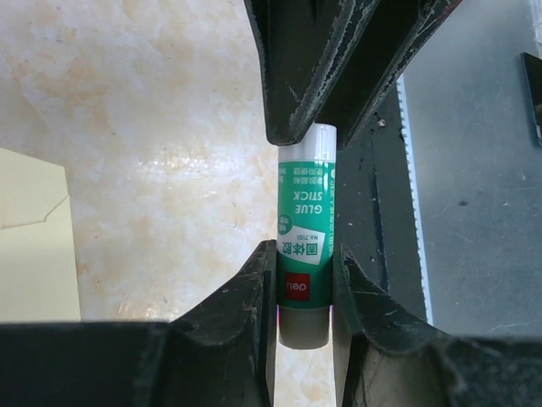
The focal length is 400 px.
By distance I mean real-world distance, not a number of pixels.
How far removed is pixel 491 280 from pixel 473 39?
0.357 m

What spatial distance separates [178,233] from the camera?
0.306 m

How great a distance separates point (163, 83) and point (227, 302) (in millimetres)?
270

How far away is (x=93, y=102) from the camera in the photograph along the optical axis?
293 millimetres

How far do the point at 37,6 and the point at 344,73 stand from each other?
0.858 ft

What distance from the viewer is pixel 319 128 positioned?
12.5 cm

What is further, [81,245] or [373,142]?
[373,142]

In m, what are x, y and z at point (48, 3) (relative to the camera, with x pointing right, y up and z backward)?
(-0.156, 0.141, -0.290)

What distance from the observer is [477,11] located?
587 mm

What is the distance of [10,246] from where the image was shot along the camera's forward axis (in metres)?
0.253

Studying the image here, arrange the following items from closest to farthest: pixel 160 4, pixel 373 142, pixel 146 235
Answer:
1. pixel 146 235
2. pixel 160 4
3. pixel 373 142

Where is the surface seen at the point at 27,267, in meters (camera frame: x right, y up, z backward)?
(-0.150, -0.039, -0.255)

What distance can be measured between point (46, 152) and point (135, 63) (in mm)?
95

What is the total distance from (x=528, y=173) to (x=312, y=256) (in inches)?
23.69

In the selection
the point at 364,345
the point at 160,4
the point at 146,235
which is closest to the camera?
the point at 364,345

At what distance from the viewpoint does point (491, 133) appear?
1.796 ft

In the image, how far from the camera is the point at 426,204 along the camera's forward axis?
0.447 meters

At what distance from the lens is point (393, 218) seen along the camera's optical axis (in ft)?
1.364

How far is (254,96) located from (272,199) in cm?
9.5

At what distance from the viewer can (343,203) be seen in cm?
38.9

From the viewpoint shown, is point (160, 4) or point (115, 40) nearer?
point (115, 40)

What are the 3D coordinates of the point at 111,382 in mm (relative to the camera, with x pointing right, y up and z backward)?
(-13, -14, -33)

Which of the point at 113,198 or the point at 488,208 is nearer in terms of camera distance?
the point at 113,198
